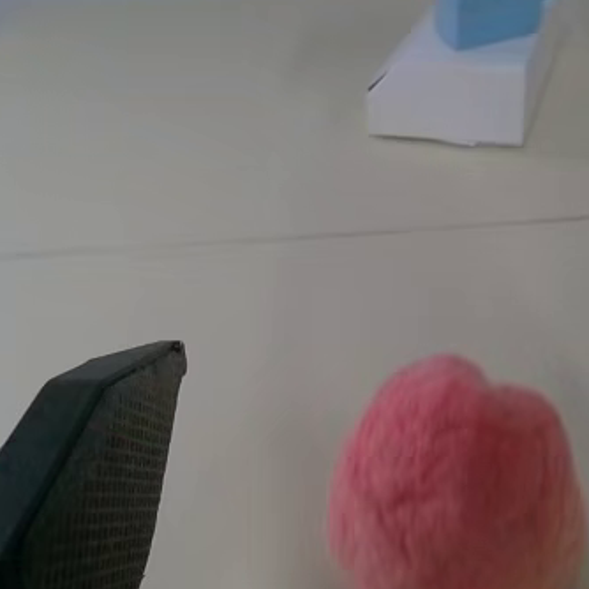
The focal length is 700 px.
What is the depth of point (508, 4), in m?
0.34
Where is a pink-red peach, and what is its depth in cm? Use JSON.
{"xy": [457, 501], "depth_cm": 13.4}
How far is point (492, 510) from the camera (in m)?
0.13
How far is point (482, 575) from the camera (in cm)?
13.4
